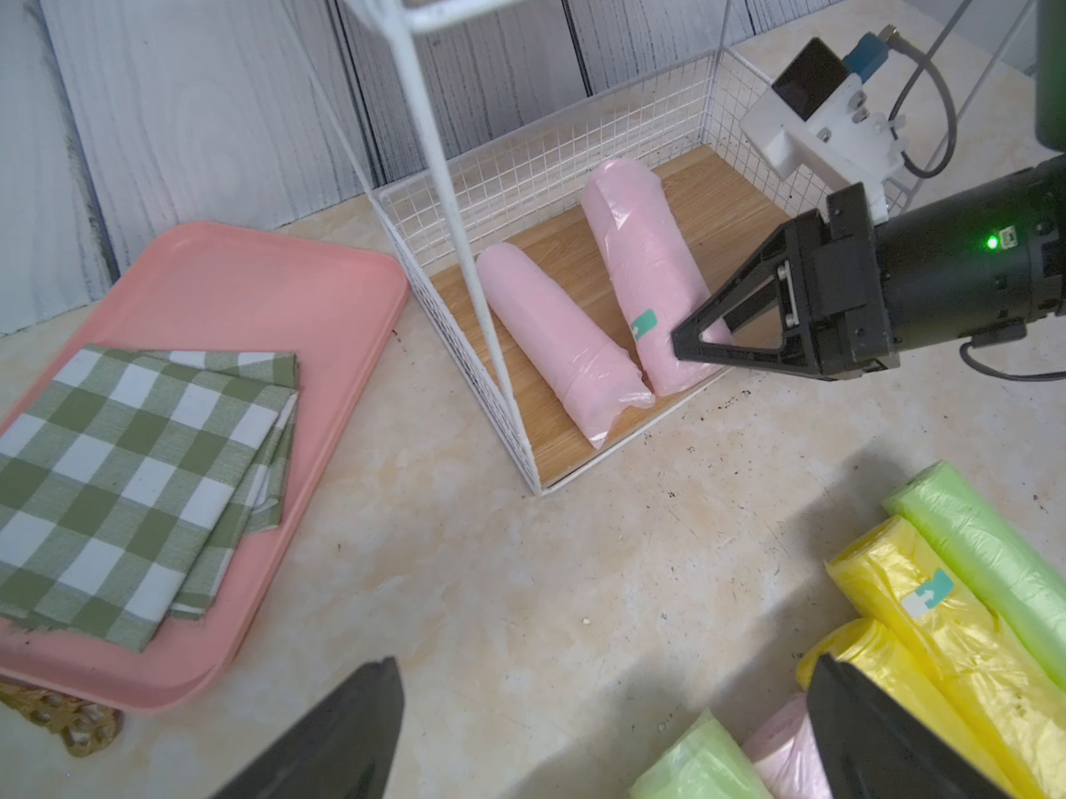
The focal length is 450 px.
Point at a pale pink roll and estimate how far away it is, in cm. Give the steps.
Position in the image: (588, 369)
Opposite edges: (529, 358), (588, 315)
Apparent size = √((588 − 529)² + (358 − 315)²) = 73 px
True size ≈ 4.4 cm
Distance from the camera = focal length × true size ÷ apparent size = 450 × 4.4 ÷ 73 = 27.1 cm
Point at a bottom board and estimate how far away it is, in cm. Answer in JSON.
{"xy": [722, 209], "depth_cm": 38.0}
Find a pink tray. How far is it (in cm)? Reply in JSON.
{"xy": [221, 288], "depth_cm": 34.8}
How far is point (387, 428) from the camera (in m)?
0.31
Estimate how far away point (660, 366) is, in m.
0.25
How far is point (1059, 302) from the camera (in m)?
0.16
